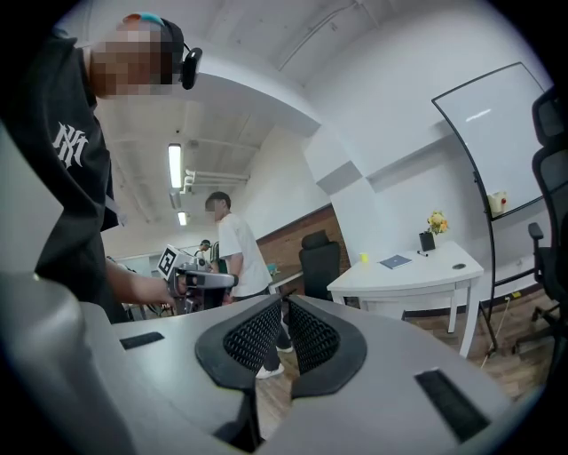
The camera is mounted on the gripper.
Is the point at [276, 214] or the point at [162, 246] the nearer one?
the point at [276, 214]
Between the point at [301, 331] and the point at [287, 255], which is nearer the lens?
the point at [301, 331]
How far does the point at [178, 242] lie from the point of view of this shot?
3.98 metres
